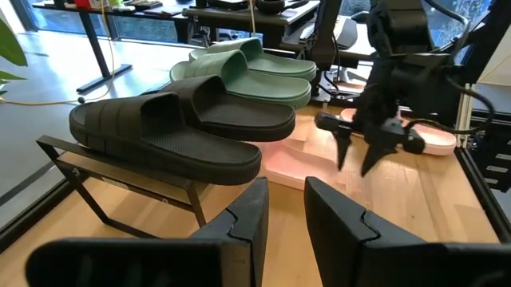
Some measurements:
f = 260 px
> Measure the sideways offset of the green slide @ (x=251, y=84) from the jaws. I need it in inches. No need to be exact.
1 in left, approximately.
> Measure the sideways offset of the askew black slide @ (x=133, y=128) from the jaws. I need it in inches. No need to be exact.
5 in left, approximately.
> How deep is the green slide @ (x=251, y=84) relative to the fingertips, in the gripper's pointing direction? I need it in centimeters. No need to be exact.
It's 35 cm.
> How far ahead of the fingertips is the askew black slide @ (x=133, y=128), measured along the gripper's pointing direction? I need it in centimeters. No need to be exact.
Still 15 cm.
